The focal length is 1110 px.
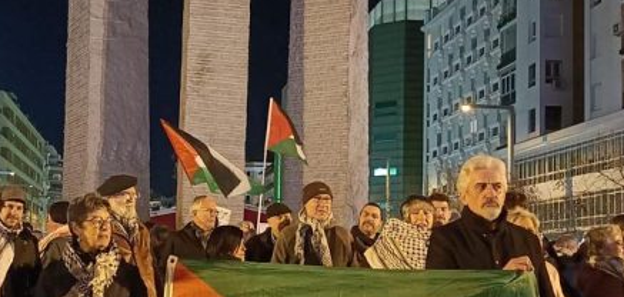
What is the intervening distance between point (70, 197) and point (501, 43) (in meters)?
57.1

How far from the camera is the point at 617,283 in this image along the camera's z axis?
24.3 feet

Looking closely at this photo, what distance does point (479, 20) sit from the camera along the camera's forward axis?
256 feet

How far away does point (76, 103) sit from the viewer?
15490mm

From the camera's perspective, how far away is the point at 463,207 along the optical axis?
594 cm

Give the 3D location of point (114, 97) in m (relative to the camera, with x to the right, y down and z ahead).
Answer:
(-2.74, -0.71, 15.25)

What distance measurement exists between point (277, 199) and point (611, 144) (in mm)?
36599

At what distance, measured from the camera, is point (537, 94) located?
60829mm

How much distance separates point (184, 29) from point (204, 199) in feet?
20.8

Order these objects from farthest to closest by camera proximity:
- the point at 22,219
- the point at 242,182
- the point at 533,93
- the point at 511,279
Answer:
the point at 533,93 > the point at 242,182 > the point at 22,219 > the point at 511,279

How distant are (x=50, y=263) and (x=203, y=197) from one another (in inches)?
154

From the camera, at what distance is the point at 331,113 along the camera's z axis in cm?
1573

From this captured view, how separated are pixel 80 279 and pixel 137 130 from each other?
9.24 metres

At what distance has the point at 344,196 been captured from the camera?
1553cm

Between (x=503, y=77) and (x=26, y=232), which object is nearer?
(x=26, y=232)

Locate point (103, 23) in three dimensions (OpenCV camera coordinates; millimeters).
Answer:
(-2891, -1739, 15248)

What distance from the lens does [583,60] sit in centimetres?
5929

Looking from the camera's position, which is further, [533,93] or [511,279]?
[533,93]

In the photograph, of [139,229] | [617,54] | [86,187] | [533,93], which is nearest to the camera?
[139,229]

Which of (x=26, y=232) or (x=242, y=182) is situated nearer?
(x=26, y=232)

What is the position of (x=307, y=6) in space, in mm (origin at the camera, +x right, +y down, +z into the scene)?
(-70, -2023, 15937)

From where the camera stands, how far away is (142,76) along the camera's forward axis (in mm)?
15566

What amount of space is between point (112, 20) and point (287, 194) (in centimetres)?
377
